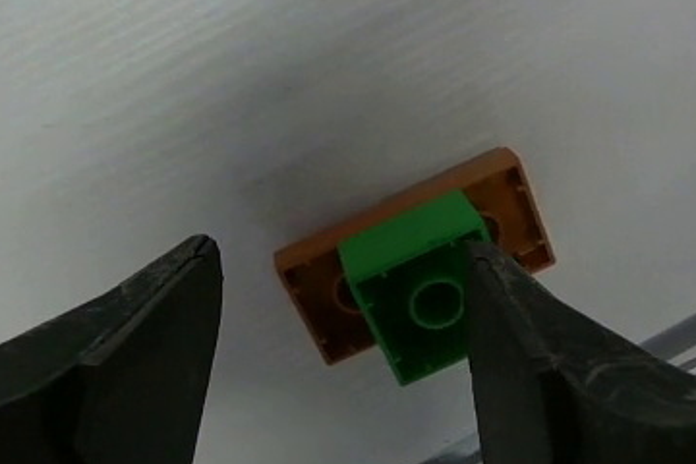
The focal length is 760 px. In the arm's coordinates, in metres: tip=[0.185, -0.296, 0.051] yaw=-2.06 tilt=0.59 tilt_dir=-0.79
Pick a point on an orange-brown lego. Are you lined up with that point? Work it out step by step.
Orange-brown lego: at (505, 207)
Going straight down, the gripper lands at: (313, 187)
Gap right in the picture ≈ 0.047 m
Gap up in the picture ≈ -0.005 m
Picture right, in the arm's axes = (cos(yaw), sin(yaw)) = (cos(-2.06), sin(-2.06)) = (-0.470, -0.883)
Picture up, in the arm's axes = (-sin(yaw), cos(yaw)) = (0.883, -0.470)
Move = gap right × picture right + gap up × picture up = 0.047 × (-0.470, -0.883) + (-0.005) × (0.883, -0.470) = (-0.027, -0.039) m
Goal = tip + move = (0.185, -0.296) + (-0.027, -0.039) = (0.158, -0.335) m
Length of the move = √((-0.027)² + (-0.039)²) = 0.047 m
Lined up (within 0.02 m)? 0.047 ≥ 0.02, so no
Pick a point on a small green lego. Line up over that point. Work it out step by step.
Small green lego: at (420, 304)
Going straight down, the gripper lands at: (313, 187)
Gap right in the picture ≈ 0.021 m
Gap up in the picture ≈ -0.020 m
Picture right, in the arm's axes = (cos(yaw), sin(yaw)) = (cos(-2.06), sin(-2.06)) = (-0.470, -0.883)
Picture up, in the arm's axes = (-sin(yaw), cos(yaw)) = (0.883, -0.470)
Move = gap right × picture right + gap up × picture up = 0.021 × (-0.470, -0.883) + (-0.020) × (0.883, -0.470) = (-0.028, -0.009) m
Goal = tip + move = (0.185, -0.296) + (-0.028, -0.009) = (0.157, -0.305) m
Length of the move = √((-0.028)² + (-0.009)²) = 0.029 m
Already lined up (within 0.02 m)? 0.029 ≥ 0.02, so no
